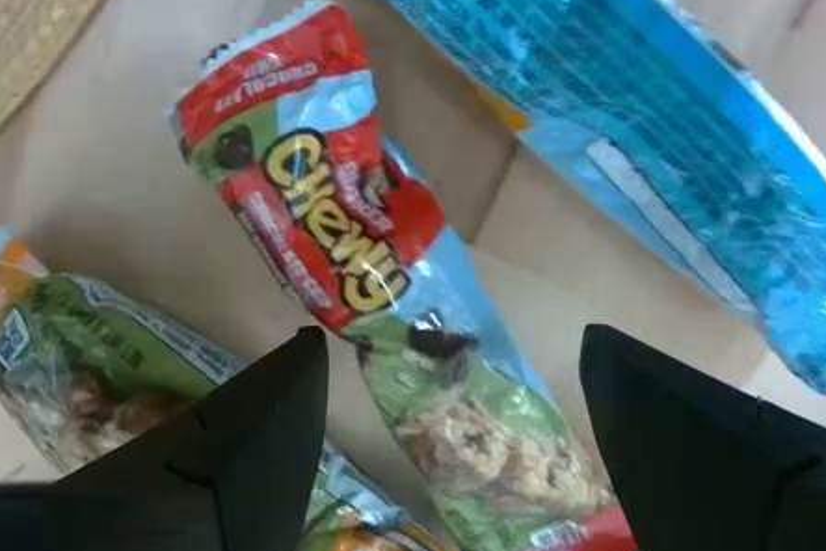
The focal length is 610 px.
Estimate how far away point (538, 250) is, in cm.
12.7
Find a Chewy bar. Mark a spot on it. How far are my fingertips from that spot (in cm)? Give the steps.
Where the fingertips would meet: at (469, 358), depth ~ 10.9 cm
Chewy bar: at (620, 92), depth ~ 9.4 cm
Ahead = object depth - fingertip depth = 9.4 - 10.9 = -1.5 cm
Right of the fingertips ~ 2.2 cm
Down from the fingertips ~ -4.4 cm
Total distance = sqrt(ahead**2 + right**2 + down**2) = sqrt((-1.5)**2 + 2.2**2 + (-4.4)**2) = 5.1 cm
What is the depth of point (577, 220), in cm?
12.6
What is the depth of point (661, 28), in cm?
9.0
